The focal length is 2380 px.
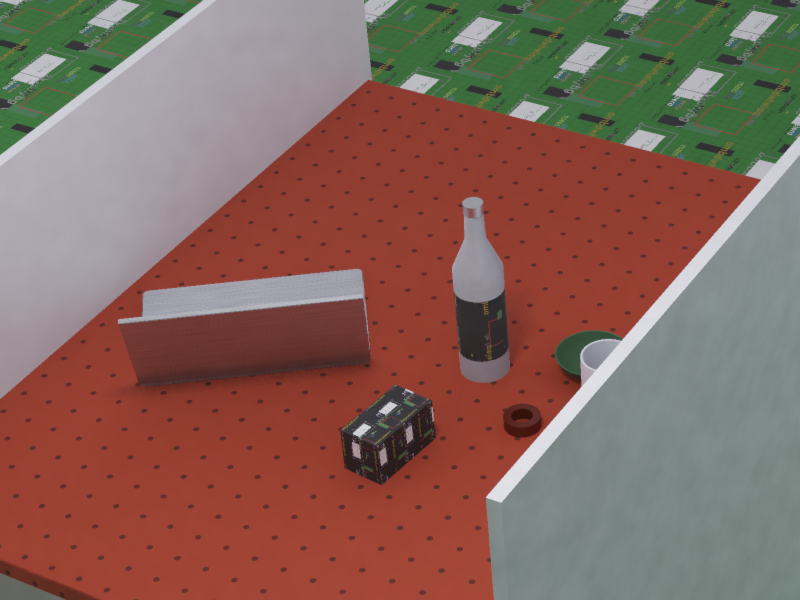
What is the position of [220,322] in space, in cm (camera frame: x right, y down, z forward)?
(-26.2, 3.3, 347.6)

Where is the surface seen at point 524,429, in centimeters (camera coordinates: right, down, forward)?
(18.1, 18.9, 347.0)

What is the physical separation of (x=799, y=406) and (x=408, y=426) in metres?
0.58

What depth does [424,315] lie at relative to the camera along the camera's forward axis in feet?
12.28

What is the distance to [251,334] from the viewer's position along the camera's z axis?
3.52 metres

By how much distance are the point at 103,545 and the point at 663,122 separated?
2549mm

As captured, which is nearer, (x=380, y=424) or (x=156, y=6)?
(x=380, y=424)

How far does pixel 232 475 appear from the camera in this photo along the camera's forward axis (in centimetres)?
346.3

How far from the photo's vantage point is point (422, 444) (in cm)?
346.9

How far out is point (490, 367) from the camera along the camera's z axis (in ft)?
11.73

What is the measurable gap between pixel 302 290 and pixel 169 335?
1.188 feet

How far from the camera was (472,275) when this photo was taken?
348.2 cm

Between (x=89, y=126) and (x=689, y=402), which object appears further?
(x=89, y=126)

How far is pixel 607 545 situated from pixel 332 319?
0.69m

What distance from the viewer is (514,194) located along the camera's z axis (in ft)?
13.13

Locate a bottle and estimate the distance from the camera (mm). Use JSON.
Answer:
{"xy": [480, 301], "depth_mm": 3503}

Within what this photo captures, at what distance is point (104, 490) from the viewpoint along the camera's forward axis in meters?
3.46

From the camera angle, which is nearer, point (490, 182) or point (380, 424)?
point (380, 424)

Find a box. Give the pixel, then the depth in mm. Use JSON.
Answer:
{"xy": [388, 434], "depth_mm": 3394}
